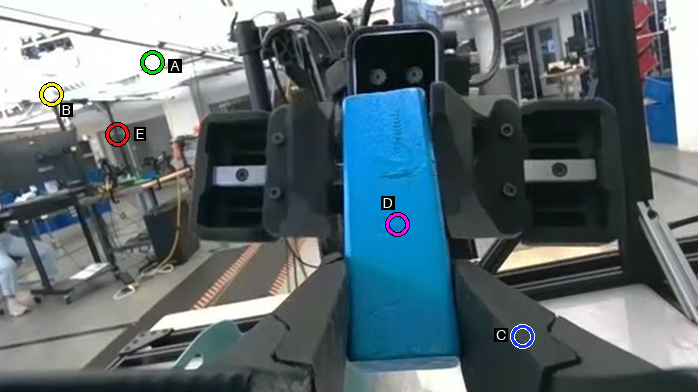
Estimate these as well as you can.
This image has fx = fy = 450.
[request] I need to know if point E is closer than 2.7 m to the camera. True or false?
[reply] false
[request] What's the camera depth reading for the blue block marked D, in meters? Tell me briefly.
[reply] Approximately 0.12 m.
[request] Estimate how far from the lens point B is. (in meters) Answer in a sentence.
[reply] Point B sits about 4.98 m away.
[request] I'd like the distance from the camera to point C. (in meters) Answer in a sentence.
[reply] Its depth is about 0.07 m.
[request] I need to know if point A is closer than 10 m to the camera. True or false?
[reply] true
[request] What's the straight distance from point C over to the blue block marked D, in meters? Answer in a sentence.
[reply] My estimate is 0.06 m.
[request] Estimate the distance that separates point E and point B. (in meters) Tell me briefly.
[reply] roughly 0.81 m
